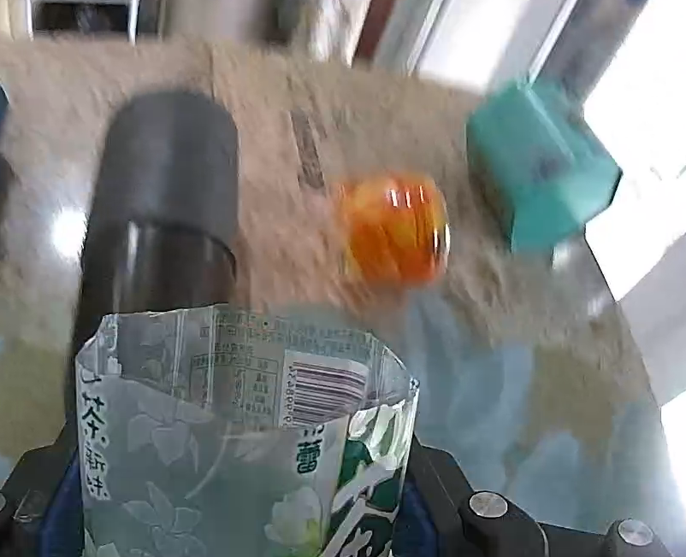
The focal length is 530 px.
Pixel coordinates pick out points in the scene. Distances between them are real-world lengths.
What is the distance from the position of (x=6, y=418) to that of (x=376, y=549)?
0.660ft

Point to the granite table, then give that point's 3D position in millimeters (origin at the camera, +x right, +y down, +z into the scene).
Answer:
[539,316], at (142, 27, 358)

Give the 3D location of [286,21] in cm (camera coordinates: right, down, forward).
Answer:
(-14.2, -74.8, 139.7)

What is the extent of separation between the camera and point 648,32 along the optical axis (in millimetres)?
1593

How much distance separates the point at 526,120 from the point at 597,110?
1864mm

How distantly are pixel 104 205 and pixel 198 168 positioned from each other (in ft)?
0.154

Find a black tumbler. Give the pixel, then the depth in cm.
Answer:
(162, 205), 21.2 cm

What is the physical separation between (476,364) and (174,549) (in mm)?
267

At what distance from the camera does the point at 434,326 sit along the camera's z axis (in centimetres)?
31.9

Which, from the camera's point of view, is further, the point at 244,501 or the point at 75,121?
the point at 75,121

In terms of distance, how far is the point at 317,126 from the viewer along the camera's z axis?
0.397 metres

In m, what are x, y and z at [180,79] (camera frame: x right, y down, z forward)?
(-0.126, -0.161, 0.384)

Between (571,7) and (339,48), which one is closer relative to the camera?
(571,7)

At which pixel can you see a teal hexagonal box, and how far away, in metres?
(543, 167), 0.329 metres

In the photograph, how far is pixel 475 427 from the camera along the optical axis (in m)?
0.288

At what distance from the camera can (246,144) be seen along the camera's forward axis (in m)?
0.360

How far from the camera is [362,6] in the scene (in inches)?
49.40

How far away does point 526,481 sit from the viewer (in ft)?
0.911

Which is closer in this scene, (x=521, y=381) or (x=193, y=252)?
(x=193, y=252)

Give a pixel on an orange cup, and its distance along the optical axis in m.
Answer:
[393, 231], 0.277 m

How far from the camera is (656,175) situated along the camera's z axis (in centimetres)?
216.3
